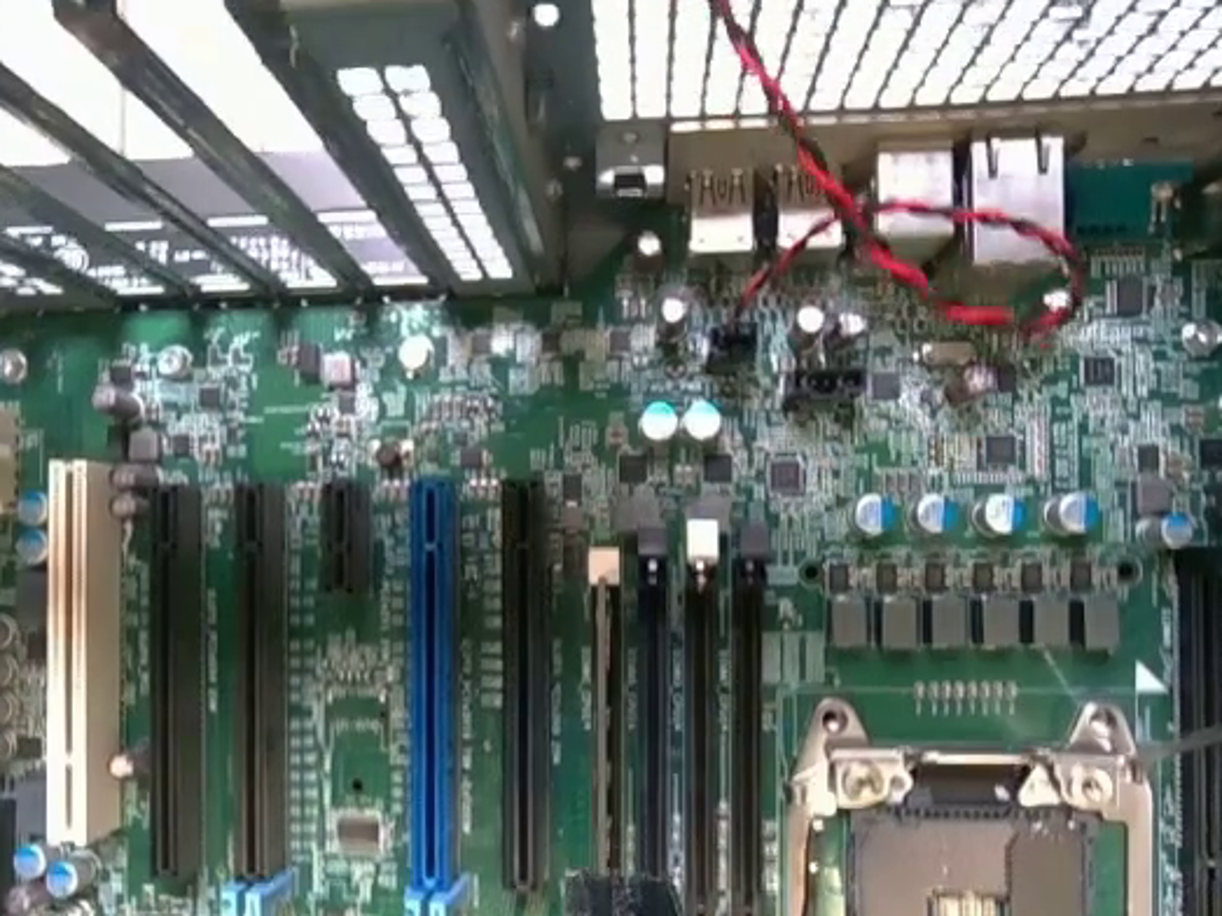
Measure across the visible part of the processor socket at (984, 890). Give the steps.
Physical size ≈ 7.7 cm
Edges: (789, 887), (1155, 894)
Apparent size = √((1155 − 789)² + (894 − 887)²) = 366 px
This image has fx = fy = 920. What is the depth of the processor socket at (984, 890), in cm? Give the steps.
Depth = focal length × physical size / apparent size = 920 × 7.7 / 366 = 19.4 cm
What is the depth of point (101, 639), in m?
0.21
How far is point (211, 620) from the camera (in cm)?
21.5
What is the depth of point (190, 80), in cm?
12.1
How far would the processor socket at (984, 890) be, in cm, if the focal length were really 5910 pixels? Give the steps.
Depth = focal length × physical size / apparent size = 5910 × 7.7 / 366 = 124.3 cm
